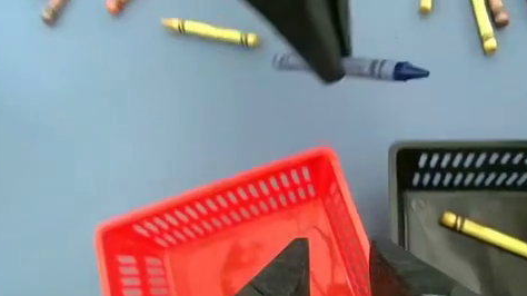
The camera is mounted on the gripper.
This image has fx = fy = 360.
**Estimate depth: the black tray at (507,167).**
About 222 mm

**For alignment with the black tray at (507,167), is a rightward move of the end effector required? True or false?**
True

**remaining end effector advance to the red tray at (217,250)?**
About 133 mm

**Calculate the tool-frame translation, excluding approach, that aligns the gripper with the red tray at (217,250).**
72 mm left, 71 mm down

